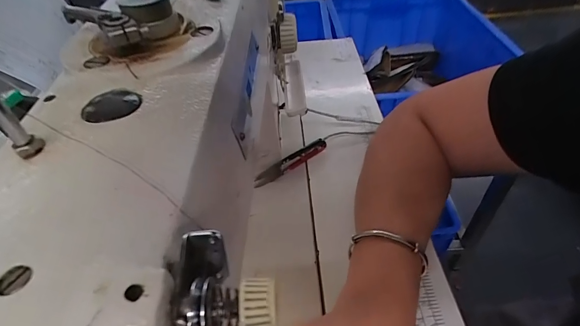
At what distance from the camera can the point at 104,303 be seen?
0.257ft

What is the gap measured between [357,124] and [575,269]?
1051 mm

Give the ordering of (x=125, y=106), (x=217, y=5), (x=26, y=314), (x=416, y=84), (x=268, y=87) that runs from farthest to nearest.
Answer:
1. (x=416, y=84)
2. (x=268, y=87)
3. (x=217, y=5)
4. (x=125, y=106)
5. (x=26, y=314)

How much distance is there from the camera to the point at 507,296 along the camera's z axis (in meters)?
1.072

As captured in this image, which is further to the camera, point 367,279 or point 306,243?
point 306,243

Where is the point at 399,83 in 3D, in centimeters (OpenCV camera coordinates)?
(29.4, -21.2, 92.0)

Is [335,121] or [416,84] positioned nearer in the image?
[335,121]

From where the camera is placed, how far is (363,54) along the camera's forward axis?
100.4 cm

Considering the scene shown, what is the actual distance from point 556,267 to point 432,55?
2.529ft

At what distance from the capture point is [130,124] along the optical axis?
124 mm

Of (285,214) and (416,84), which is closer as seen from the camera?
(285,214)

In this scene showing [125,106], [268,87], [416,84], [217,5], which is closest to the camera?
[125,106]

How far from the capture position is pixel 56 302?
7.8 centimetres

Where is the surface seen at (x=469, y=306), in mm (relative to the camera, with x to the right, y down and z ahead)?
(534, 428, 1025)

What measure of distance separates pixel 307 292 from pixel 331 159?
174 mm

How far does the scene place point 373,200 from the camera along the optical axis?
31.9 centimetres

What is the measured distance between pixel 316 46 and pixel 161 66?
482 millimetres

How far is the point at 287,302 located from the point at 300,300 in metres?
0.012

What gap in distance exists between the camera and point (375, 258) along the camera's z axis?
0.874 ft

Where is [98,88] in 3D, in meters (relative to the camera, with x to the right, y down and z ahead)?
(-0.079, -0.031, 0.142)

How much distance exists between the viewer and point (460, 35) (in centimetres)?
93.0

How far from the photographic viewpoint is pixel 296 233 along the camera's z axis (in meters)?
0.353

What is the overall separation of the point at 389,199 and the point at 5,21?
51.5 cm
